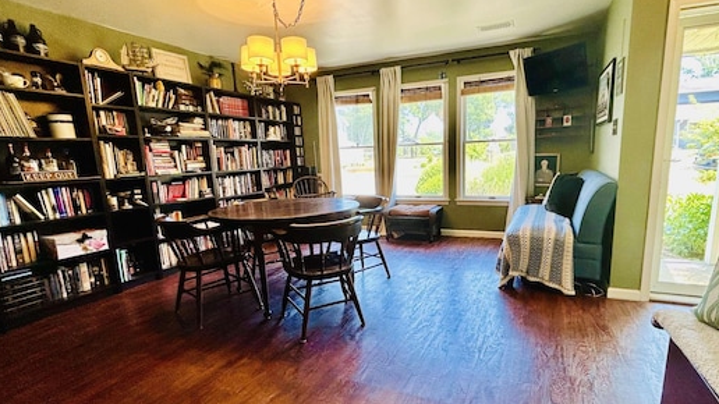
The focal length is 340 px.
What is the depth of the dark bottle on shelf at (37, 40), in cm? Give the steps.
Edge pixels: (32, 23), (40, 56)
True size ~ 26.6 cm
Size in the image = sqrt((40 - 32)**2 + (56 - 23)**2) = 34 px
Depth = focal length * true size / size in the image = 340 * 26.6 / 34 = 266.0 cm
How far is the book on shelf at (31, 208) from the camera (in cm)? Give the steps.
Edge pixels: (14, 195), (43, 220)
True size ~ 30.5 cm
Size in the image = sqrt((43 - 14)**2 + (220 - 195)**2) = 38 px
Depth = focal length * true size / size in the image = 340 * 30.5 / 38 = 272.9 cm
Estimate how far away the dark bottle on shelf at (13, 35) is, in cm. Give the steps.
Edge pixels: (12, 19), (16, 51)
True size ~ 24.5 cm
Size in the image = sqrt((16 - 12)**2 + (51 - 19)**2) = 32 px
Depth = focal length * true size / size in the image = 340 * 24.5 / 32 = 260.3 cm
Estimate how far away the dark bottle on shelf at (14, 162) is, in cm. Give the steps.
Edge pixels: (9, 143), (16, 178)
True size ~ 27.6 cm
Size in the image = sqrt((16 - 9)**2 + (178 - 143)**2) = 36 px
Depth = focal length * true size / size in the image = 340 * 27.6 / 36 = 260.7 cm
